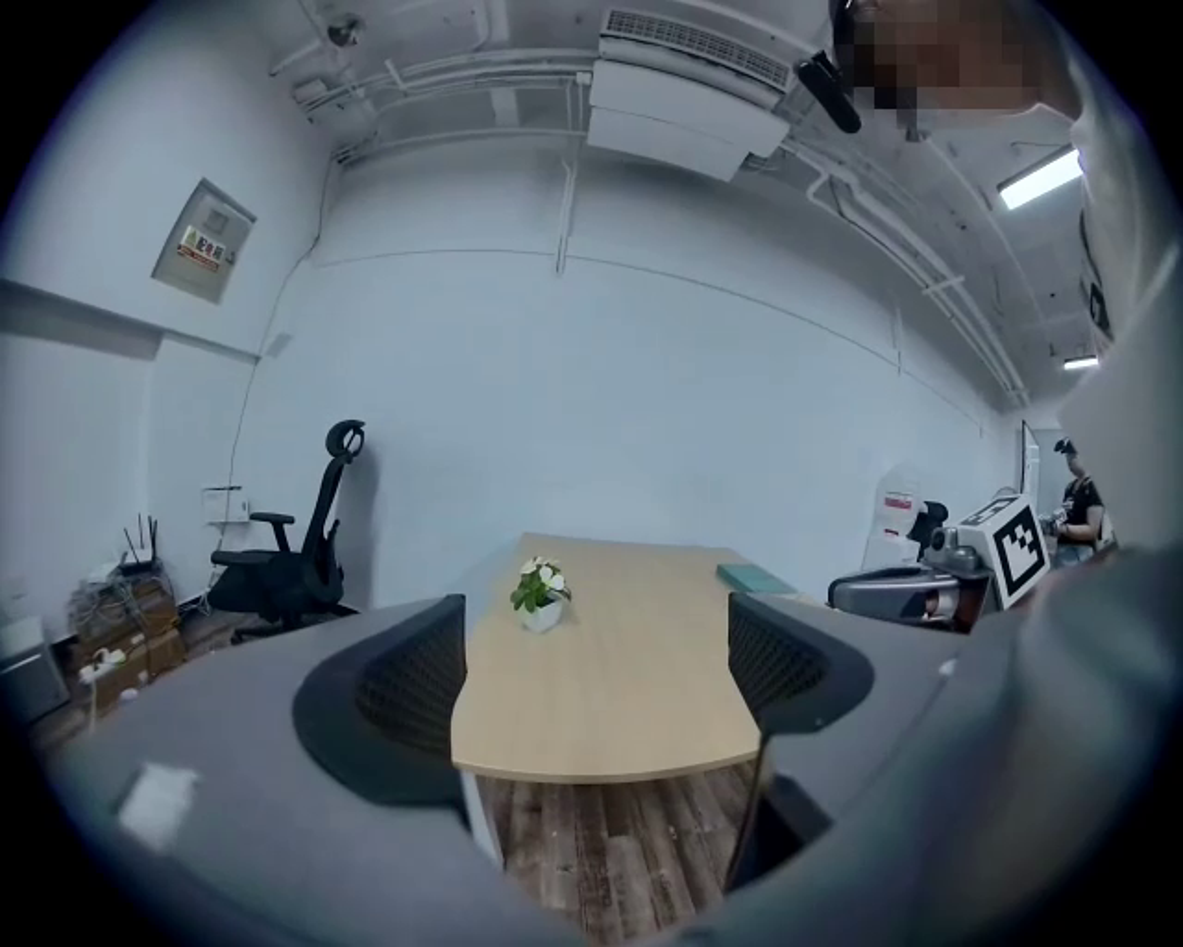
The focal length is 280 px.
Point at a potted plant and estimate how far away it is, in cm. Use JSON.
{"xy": [540, 592], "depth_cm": 48.8}
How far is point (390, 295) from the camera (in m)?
1.112
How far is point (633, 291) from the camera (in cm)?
122.6
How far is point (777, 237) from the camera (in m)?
1.282
